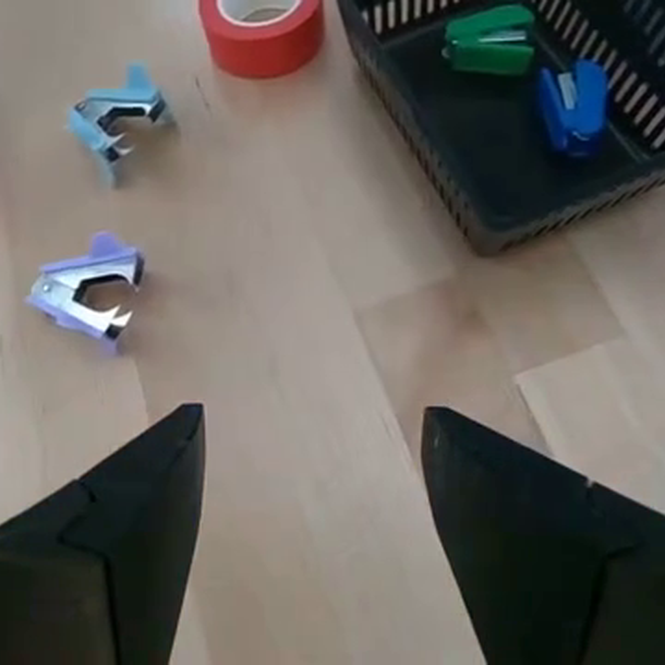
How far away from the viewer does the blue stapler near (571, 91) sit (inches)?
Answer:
About 10.1 in from the camera.
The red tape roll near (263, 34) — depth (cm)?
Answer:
Maybe 28.6 cm.
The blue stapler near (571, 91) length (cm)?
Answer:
Around 4.0 cm long.
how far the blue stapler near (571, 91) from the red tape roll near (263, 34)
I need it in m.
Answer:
Best guess: 0.142 m.
